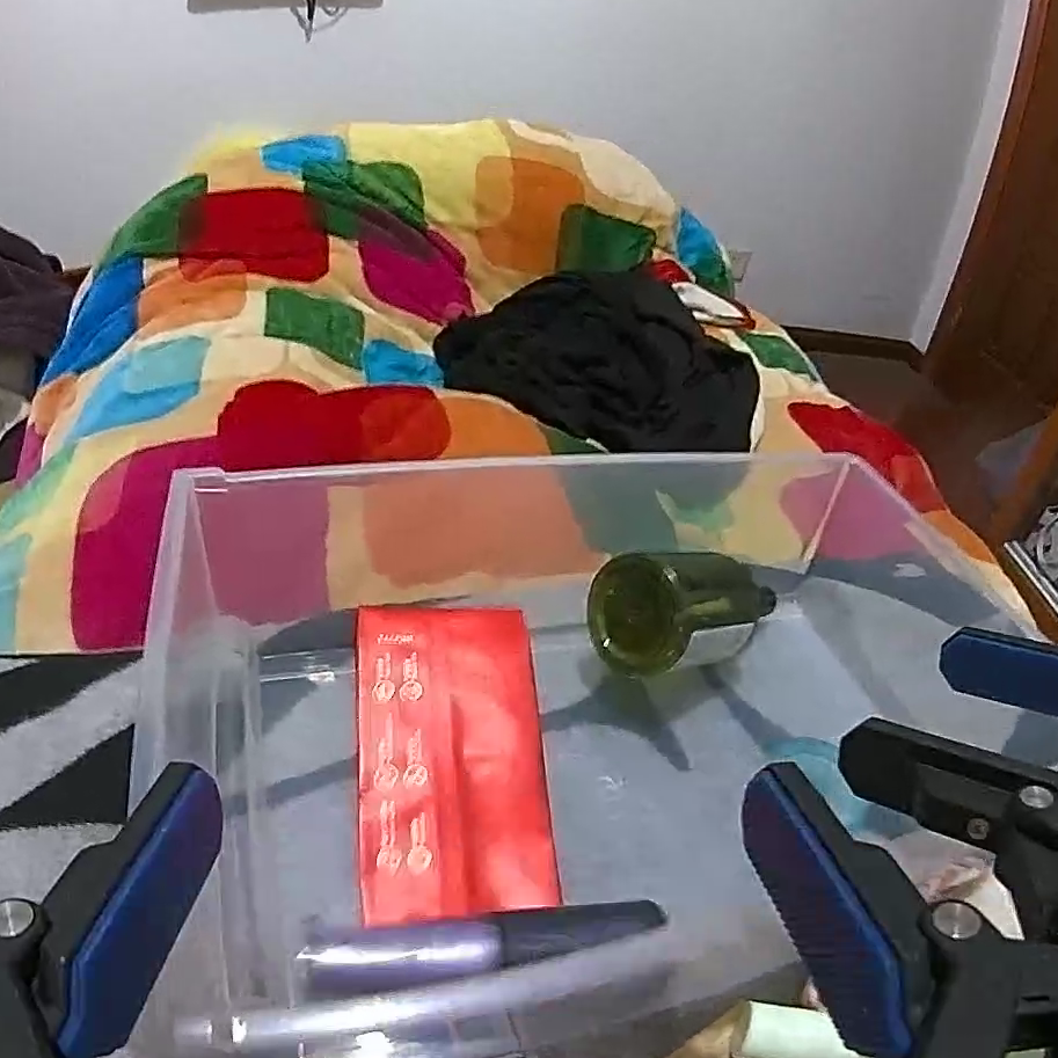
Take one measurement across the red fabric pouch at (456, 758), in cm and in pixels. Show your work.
True size ≈ 5.3 cm
Endpoints: (358, 767), (541, 752)
Size in the image = √((541 - 358)² + (767 - 752)²) = 184 px
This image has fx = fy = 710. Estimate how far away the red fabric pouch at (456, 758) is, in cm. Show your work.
Distance from the camera = focal length × true size / size in the image = 710 × 5.3 / 184 = 20.5 cm
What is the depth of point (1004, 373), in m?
1.730
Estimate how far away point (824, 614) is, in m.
0.289
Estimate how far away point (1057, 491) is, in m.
1.198
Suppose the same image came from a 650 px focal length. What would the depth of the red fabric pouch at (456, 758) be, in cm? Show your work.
Distance from the camera = focal length × true size / size in the image = 650 × 5.3 / 184 = 18.7 cm
